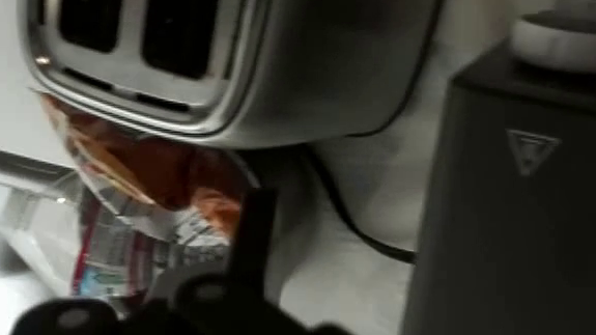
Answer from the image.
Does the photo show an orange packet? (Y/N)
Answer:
Y
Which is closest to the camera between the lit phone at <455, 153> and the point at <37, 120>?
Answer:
no lit phone visible
